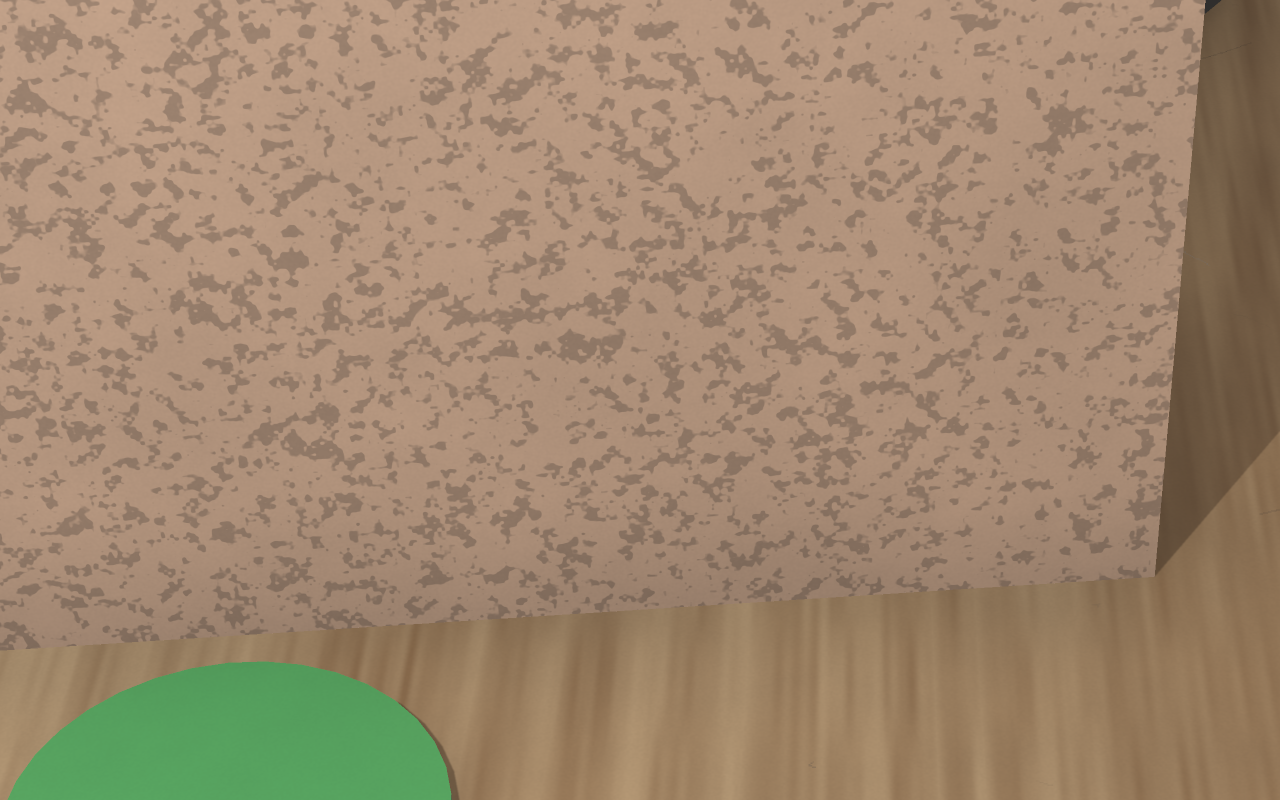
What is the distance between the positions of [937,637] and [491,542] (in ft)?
0.326

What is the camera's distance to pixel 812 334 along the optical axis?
0.617m

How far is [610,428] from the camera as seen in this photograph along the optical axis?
0.629m

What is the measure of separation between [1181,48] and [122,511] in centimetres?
24.1

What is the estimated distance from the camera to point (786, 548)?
0.652 metres

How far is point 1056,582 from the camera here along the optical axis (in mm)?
662

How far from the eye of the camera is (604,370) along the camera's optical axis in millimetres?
620

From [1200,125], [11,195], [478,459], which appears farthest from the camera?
[1200,125]

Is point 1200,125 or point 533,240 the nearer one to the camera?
point 533,240

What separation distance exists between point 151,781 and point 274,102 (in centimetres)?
14.6

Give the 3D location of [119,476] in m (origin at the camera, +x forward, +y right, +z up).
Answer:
(0.630, -0.110, -0.016)

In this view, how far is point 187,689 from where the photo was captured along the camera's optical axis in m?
0.640

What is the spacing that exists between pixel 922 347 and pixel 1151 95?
7.3 centimetres

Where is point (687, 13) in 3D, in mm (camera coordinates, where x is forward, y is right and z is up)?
(569, 9, 74)

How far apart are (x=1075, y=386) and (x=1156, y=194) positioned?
50mm

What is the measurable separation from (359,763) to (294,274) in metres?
0.103

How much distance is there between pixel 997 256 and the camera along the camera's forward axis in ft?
1.994

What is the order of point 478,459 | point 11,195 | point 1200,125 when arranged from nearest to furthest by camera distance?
1. point 11,195
2. point 478,459
3. point 1200,125

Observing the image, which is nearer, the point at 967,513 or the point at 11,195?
the point at 11,195

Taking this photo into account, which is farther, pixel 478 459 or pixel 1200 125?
pixel 1200 125

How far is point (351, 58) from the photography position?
0.571 meters

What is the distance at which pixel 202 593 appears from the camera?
651 millimetres

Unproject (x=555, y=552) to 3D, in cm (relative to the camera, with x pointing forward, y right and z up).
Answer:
(64.9, -1.8, -3.3)
